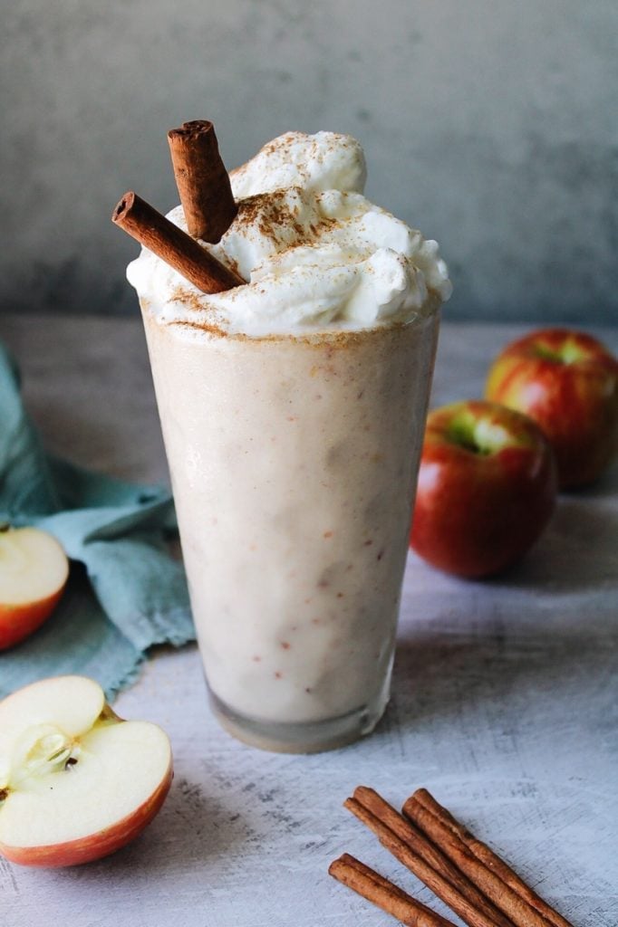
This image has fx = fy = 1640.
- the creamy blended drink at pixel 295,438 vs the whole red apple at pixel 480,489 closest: the creamy blended drink
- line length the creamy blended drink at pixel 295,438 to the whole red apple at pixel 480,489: 16 cm
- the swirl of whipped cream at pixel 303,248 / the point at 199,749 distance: 18 cm
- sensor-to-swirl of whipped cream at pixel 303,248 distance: 49 cm
